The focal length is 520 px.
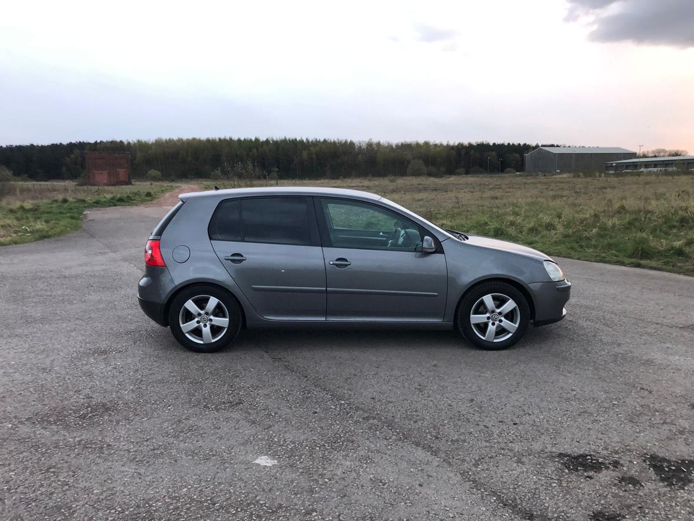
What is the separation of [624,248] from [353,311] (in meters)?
9.10

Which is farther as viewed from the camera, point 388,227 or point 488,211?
point 488,211

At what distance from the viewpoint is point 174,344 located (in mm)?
5496

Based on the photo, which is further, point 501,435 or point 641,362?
point 641,362

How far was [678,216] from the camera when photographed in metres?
13.7

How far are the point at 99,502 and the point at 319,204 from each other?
10.7 feet

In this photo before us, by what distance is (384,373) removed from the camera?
4.60 m

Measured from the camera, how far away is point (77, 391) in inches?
167

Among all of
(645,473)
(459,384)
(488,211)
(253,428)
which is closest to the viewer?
(645,473)

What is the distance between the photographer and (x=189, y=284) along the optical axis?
16.6 feet

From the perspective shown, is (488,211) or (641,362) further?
(488,211)

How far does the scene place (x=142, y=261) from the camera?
11.0 meters

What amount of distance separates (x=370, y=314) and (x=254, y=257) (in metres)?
1.26

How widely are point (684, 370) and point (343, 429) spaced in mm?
3195

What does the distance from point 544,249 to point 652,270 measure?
2673mm

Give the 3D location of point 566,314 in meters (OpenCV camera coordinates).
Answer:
(2.73, 0.68, 6.46)

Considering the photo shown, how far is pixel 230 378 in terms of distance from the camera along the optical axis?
178 inches

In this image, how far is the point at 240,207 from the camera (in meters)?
5.25

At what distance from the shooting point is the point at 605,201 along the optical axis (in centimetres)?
1973

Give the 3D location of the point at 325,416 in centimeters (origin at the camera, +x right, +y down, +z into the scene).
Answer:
(-16, 113, 377)

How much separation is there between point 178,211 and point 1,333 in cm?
263

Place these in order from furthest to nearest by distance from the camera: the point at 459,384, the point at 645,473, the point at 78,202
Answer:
the point at 78,202 > the point at 459,384 > the point at 645,473

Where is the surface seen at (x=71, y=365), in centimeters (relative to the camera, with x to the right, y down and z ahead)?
(-256, 98, 484)
